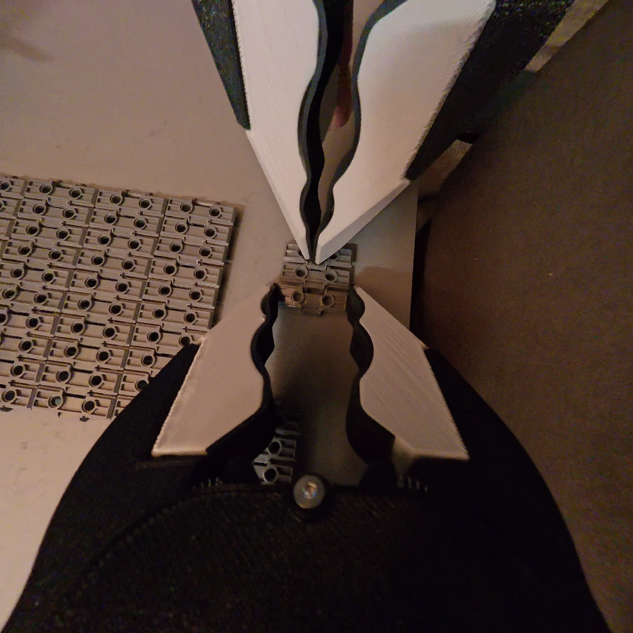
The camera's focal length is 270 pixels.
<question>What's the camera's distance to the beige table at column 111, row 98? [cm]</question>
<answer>17.1 cm</answer>
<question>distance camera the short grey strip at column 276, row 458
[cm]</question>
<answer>13.2 cm</answer>
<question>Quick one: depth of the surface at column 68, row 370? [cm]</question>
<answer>13.4 cm</answer>
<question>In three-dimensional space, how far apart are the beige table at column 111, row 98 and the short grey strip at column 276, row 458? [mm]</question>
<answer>235 mm</answer>
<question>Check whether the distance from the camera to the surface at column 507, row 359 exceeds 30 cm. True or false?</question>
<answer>false</answer>
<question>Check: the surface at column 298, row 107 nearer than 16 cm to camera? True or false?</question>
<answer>true</answer>
